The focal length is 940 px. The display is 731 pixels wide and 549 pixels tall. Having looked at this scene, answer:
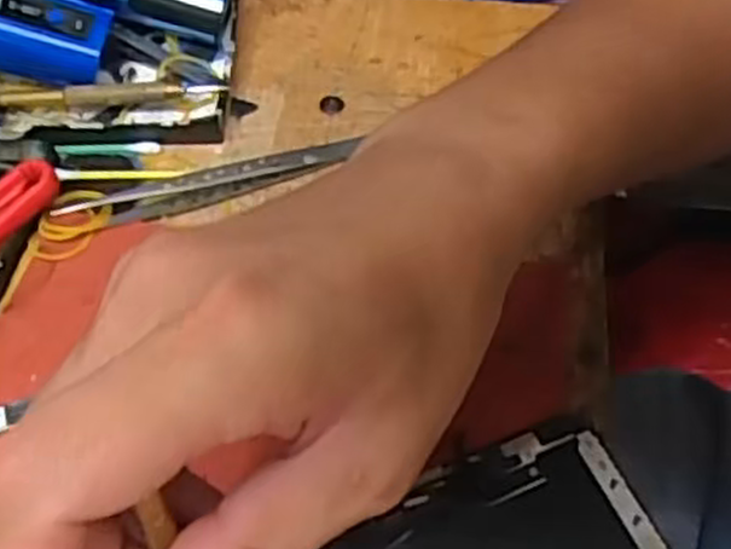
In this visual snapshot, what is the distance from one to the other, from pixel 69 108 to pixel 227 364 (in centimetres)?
26.1

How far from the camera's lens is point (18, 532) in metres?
0.167

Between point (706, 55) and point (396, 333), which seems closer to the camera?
point (396, 333)

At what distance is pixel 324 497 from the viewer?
208 mm

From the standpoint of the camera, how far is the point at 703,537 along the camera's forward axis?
45.3cm

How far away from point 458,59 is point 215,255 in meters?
0.265

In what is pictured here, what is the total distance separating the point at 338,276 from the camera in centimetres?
19.7

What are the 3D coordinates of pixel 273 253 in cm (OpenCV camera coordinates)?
(-1.9, -0.5, 19.6)

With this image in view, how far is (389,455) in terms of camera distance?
0.210 metres

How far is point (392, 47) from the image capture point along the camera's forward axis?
43.2 centimetres

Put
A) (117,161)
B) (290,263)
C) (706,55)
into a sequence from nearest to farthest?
(290,263)
(706,55)
(117,161)

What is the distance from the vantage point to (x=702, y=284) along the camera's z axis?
0.801m

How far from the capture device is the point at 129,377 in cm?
17.5

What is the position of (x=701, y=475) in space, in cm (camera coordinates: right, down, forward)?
(16.7, 9.9, 47.1)

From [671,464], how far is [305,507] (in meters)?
0.321

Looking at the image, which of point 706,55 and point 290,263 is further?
point 706,55

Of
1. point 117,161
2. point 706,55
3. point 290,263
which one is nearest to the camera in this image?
point 290,263

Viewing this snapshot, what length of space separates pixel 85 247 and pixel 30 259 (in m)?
0.020

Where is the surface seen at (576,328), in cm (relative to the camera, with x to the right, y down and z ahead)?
(7.7, 1.9, 34.2)

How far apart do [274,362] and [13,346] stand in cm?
19.2

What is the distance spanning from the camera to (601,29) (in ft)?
0.911

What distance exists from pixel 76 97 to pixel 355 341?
254mm
